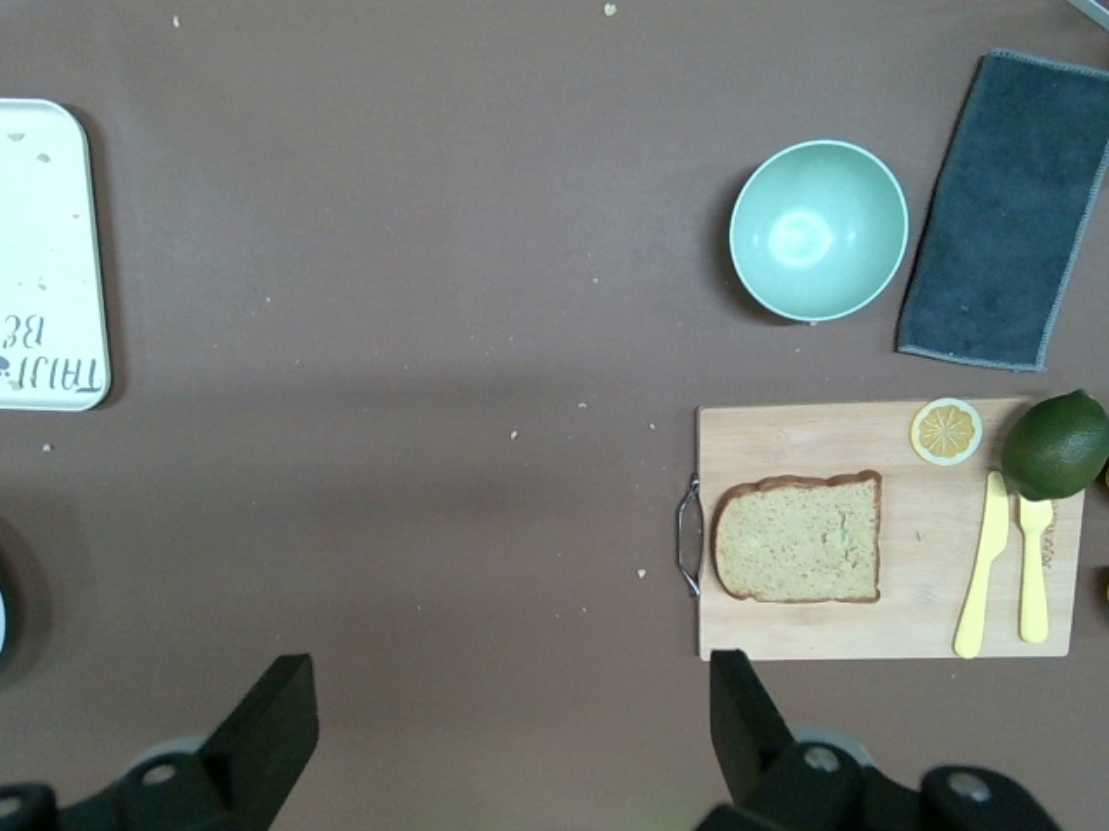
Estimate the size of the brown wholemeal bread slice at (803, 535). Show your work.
True size ≈ 13.8 cm
Edges: (713, 535), (877, 535)
Size in pixels = 877 - 713 = 164 px
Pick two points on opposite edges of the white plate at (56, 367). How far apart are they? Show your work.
True size ≈ 26.5 cm
Edges: (55, 104), (55, 409)
Size in pixels = 409 - 104 = 305 px
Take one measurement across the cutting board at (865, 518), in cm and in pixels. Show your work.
True size ≈ 23.3 cm
Edges: (865, 404), (865, 657)
Size in pixels = 657 - 404 = 253 px
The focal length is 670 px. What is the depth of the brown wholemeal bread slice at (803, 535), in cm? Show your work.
Depth = focal length × true size / size in pixels = 670 × 13.8 / 164 = 56.4 cm
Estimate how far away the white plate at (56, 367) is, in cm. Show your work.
Depth = focal length × true size / size in pixels = 670 × 26.5 / 305 = 58.2 cm
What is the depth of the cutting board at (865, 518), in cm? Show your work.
Depth = focal length × true size / size in pixels = 670 × 23.3 / 253 = 61.7 cm
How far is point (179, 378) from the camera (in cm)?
60.7
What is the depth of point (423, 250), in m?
0.57
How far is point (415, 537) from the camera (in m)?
0.62
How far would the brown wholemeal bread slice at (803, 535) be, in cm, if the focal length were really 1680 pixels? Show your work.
Depth = focal length × true size / size in pixels = 1680 × 13.8 / 164 = 141.4 cm
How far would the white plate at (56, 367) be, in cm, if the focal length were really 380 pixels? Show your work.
Depth = focal length × true size / size in pixels = 380 × 26.5 / 305 = 33.0 cm
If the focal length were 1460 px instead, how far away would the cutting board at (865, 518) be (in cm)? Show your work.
Depth = focal length × true size / size in pixels = 1460 × 23.3 / 253 = 134.5 cm
